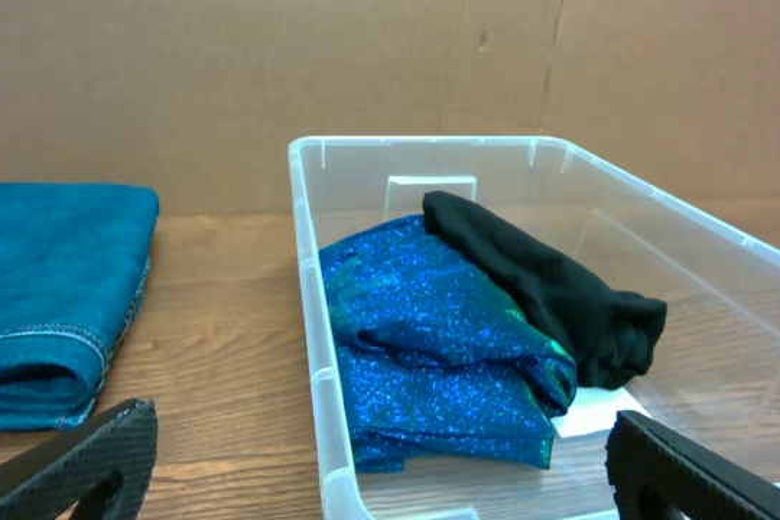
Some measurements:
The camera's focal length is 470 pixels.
Is the black garment at (604,322) on the left or right of the gripper as seen in the photo?
Answer: right
How much approach distance remains between the fingertips and the black garment at (604,322) in meters?
Answer: roughly 0.186 m
How far forward of the tool tip is the container at (740,387), along the tool axis in meters?
Answer: roughly 0.169 m
How should I move, left or right, to get my gripper in line with the denim at (33,262)?
Answer: left
